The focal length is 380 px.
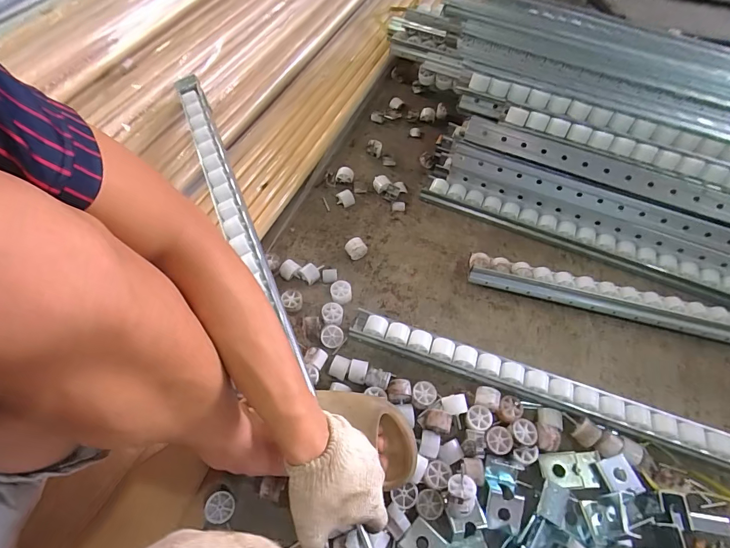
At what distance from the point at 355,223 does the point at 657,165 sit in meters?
0.516

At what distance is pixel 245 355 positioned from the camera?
0.326 metres

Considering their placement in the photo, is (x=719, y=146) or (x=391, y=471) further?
(x=719, y=146)

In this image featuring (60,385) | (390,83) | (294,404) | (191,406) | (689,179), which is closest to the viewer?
(60,385)

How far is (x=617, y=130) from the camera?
0.632 m

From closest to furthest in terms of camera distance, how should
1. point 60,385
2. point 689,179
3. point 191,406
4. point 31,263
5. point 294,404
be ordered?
point 31,263
point 60,385
point 191,406
point 294,404
point 689,179

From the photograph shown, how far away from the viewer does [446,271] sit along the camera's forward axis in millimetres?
698

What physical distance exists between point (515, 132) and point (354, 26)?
0.632 meters

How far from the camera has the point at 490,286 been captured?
662mm

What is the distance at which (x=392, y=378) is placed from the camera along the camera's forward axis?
561 millimetres

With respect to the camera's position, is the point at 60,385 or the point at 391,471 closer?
the point at 60,385

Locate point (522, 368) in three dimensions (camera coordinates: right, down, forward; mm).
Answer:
(233, 140, 562)

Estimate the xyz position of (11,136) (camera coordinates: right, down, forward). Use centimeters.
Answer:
(-17.0, -6.6, 18.3)

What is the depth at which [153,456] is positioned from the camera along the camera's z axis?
501 millimetres

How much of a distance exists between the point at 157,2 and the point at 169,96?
1.427 ft

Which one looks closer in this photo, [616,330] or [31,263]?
[31,263]

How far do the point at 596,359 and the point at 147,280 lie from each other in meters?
0.649

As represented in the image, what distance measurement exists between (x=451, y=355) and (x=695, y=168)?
1.623ft

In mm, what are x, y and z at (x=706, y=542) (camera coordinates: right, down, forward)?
(439, 346, 488)

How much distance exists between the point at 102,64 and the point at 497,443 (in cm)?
100.8

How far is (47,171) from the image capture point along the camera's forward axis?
0.203 m

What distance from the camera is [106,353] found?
206 millimetres

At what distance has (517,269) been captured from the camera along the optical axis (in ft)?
2.102
